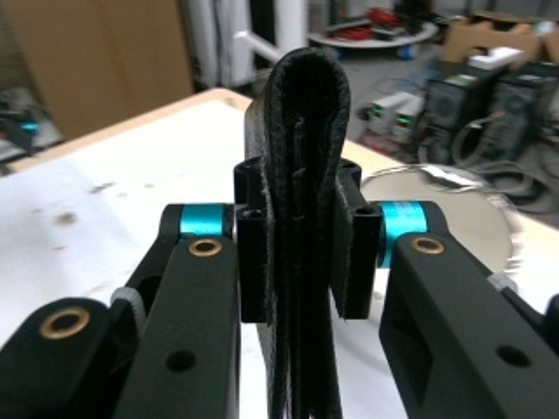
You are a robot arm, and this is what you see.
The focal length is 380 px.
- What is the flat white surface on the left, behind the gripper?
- It is the top of a white table with a light wood-coloured edge.
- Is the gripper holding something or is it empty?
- Holding something
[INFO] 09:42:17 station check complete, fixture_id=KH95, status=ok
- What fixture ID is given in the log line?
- KH95
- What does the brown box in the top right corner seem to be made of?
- Cardboard
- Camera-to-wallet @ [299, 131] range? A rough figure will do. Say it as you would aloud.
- Nine centimetres
